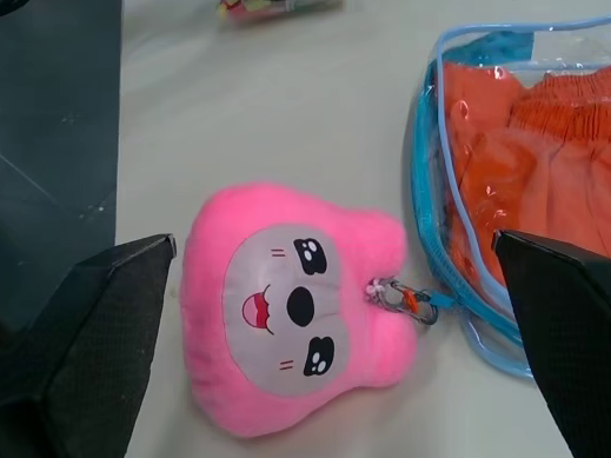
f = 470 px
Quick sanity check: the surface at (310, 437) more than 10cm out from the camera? Yes
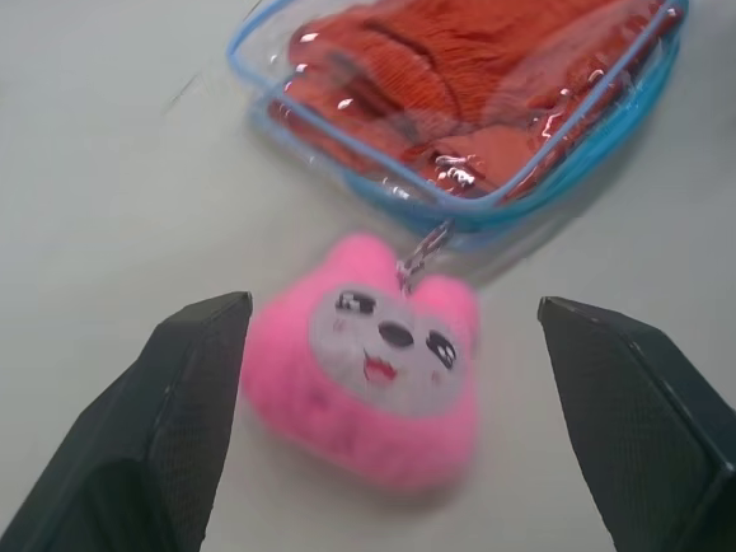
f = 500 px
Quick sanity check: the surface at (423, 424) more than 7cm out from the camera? Yes
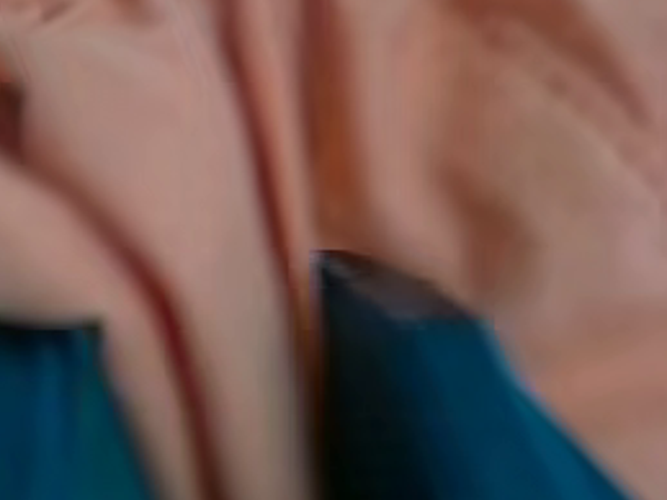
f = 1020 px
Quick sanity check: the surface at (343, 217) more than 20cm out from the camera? No
